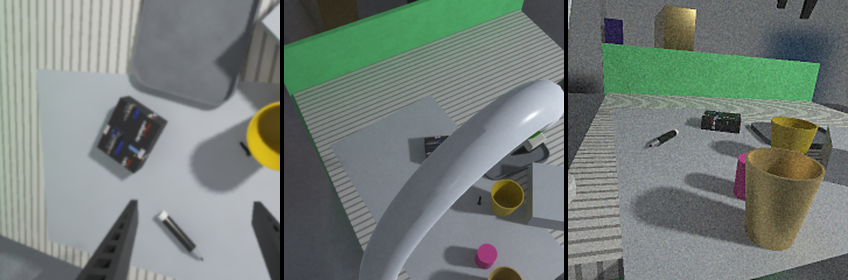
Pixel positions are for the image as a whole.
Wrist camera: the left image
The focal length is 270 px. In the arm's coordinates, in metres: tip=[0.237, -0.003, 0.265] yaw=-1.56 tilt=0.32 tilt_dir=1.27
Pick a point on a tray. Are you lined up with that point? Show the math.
Tray: pixel (199, 16)
Spot straight below the gripper: (240, 125)
Offset right in the image: about -0.069 m
Offset up in the image: about 0.165 m
Image right, in the arm's axes = (cos(yaw), sin(yaw)) = (cos(-1.56), sin(-1.56)) = (0.011, -1.000)
Image up, in the arm's axes = (-sin(yaw), cos(yaw)) = (1.000, 0.011)
Move = offset right * image right + offset up * image up = -0.069 * (0.011, -1.000) + 0.165 * (1.000, 0.011) = (0.164, 0.071) m
Goal = tip + move = (0.237, -0.003) + (0.164, 0.071) = (0.401, 0.068) m
Distance to move = sqrt(0.164^2 + 0.071^2) = 0.179 m
Lined up (within 0.02 m)? 0.179 >= 0.02, so no
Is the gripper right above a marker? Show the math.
Marker: pixel (179, 234)
Spot straight below the gripper: (240, 125)
Offset right in the image: about -0.096 m
Offset up in the image: about -0.204 m
Image right, in the arm's axes = (cos(yaw), sin(yaw)) = (cos(-1.56), sin(-1.56)) = (0.011, -1.000)
Image up, in the arm's axes = (-sin(yaw), cos(yaw)) = (1.000, 0.011)
Move = offset right * image right + offset up * image up = -0.096 * (0.011, -1.000) + (-0.204) * (1.000, 0.011) = (-0.205, 0.094) m
Goal = tip + move = (0.237, -0.003) + (-0.205, 0.094) = (0.032, 0.091) m
Distance to move = sqrt((-0.205)^2 + 0.094^2) = 0.226 m
Lined up (within 0.02 m)? 0.226 >= 0.02, so no
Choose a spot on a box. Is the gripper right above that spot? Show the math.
Box: pixel (131, 133)
Spot straight below the gripper: (240, 125)
Offset right in the image: about -0.176 m
Offset up in the image: about -0.019 m
Image right, in the arm's axes = (cos(yaw), sin(yaw)) = (cos(-1.56), sin(-1.56)) = (0.011, -1.000)
Image up, in the arm's axes = (-sin(yaw), cos(yaw)) = (1.000, 0.011)
Move = offset right * image right + offset up * image up = -0.176 * (0.011, -1.000) + (-0.019) * (1.000, 0.011) = (-0.021, 0.176) m
Goal = tip + move = (0.237, -0.003) + (-0.021, 0.176) = (0.216, 0.173) m
Distance to move = sqrt((-0.021)^2 + 0.176^2) = 0.177 m
Lined up (within 0.02 m)? 0.177 >= 0.02, so no
